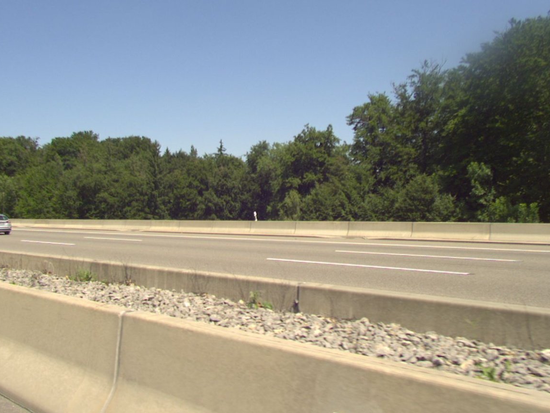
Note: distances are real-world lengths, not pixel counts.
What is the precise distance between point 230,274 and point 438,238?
14432mm

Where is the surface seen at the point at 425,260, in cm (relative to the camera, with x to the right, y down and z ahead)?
(425, 149, 1396)

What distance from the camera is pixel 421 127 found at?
66554 millimetres

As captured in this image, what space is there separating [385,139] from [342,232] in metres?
43.2

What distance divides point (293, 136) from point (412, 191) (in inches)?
980

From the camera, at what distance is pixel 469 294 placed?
331 inches

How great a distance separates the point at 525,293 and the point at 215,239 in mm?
18423

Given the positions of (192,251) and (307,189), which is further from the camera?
(307,189)

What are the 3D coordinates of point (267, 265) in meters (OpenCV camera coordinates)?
(-0.23, 1.56, 13.05)

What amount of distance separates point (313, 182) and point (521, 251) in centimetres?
5352

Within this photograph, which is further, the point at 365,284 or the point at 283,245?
the point at 283,245

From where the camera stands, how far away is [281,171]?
73.5 m

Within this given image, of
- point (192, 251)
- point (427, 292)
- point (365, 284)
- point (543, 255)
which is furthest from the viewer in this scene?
point (192, 251)

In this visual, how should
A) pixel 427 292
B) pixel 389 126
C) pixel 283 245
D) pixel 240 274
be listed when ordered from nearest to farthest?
pixel 427 292 → pixel 240 274 → pixel 283 245 → pixel 389 126

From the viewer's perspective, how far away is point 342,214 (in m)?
60.4

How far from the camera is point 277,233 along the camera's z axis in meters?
28.8

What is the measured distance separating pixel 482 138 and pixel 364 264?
43331 mm

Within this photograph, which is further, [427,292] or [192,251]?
[192,251]

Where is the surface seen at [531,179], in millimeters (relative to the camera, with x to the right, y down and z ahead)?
(24630, -2463, 48124)

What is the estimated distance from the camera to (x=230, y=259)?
580 inches

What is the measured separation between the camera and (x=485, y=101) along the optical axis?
5128 cm

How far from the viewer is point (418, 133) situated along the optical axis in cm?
6606

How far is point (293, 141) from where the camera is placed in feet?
252
